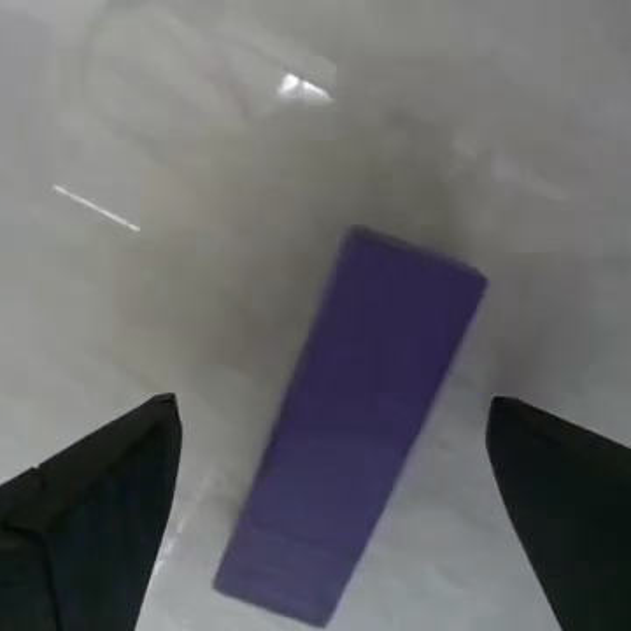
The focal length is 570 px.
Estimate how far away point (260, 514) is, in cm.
10.9
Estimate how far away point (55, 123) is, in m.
0.113
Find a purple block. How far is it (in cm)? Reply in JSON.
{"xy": [354, 425], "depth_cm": 10.4}
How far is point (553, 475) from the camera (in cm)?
8.5
